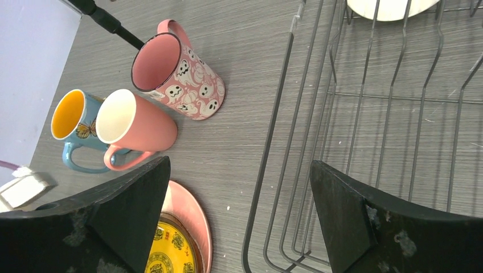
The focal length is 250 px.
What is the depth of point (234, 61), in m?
0.414
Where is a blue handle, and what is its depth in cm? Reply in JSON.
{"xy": [71, 146], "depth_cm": 37.9}
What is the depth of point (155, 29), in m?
0.537
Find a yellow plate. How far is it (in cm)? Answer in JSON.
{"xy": [173, 254], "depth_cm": 33.9}
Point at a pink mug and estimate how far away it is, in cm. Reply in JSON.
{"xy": [171, 75], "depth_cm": 29.7}
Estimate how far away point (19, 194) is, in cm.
29.1
